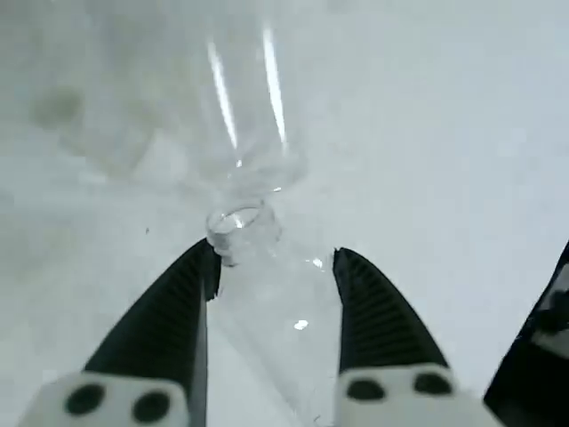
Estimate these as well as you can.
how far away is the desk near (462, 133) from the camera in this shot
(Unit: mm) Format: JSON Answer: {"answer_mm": 293}
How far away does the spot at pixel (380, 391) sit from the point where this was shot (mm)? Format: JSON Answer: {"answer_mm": 76}
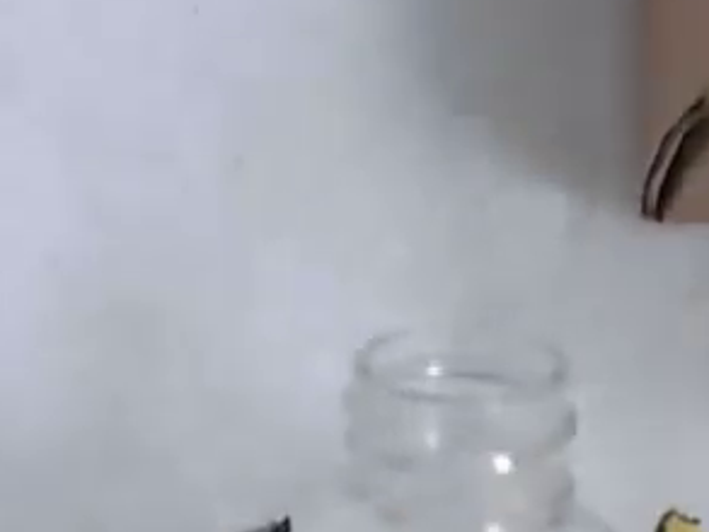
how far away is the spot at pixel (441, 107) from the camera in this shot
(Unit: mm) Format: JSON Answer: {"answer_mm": 171}
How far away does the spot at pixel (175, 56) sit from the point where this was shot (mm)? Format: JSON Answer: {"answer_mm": 176}
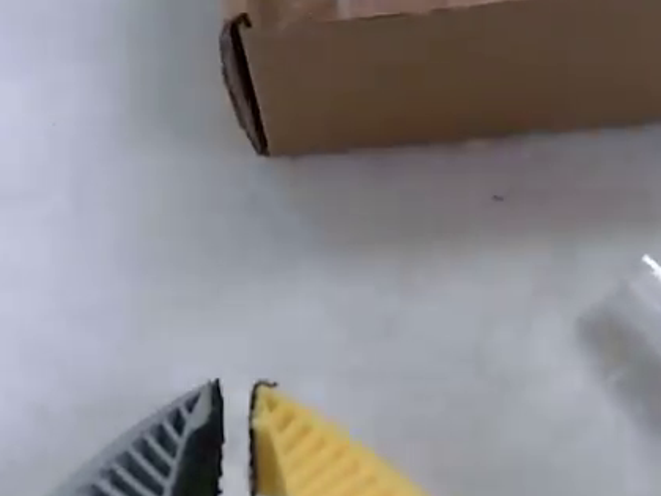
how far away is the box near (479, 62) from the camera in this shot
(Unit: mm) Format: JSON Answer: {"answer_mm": 157}
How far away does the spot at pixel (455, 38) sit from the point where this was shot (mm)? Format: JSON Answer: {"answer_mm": 149}
